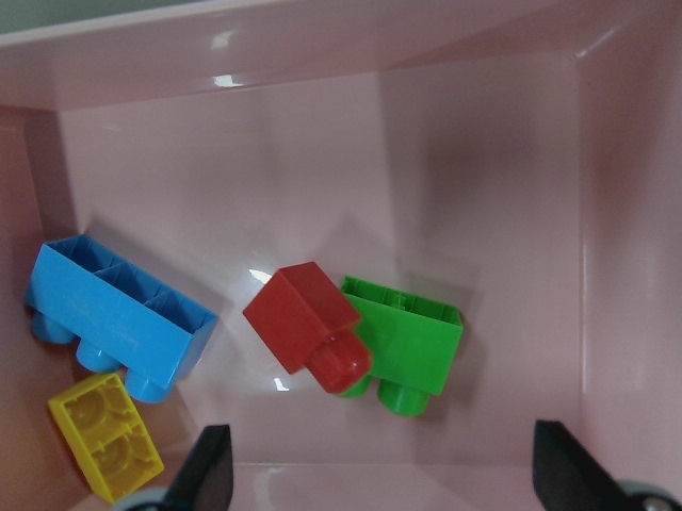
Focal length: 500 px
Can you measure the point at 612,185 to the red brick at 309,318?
~14.3 centimeters
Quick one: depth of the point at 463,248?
~25.9 centimeters
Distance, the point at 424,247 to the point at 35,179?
~22.7 centimeters
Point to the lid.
No lid in this image
